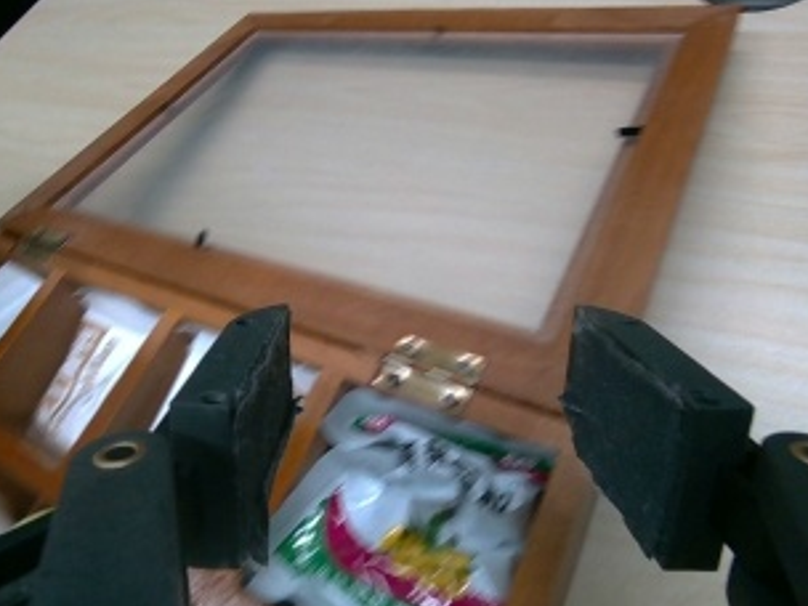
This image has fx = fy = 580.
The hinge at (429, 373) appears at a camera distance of 144 mm.
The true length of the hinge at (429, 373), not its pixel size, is 25 mm.
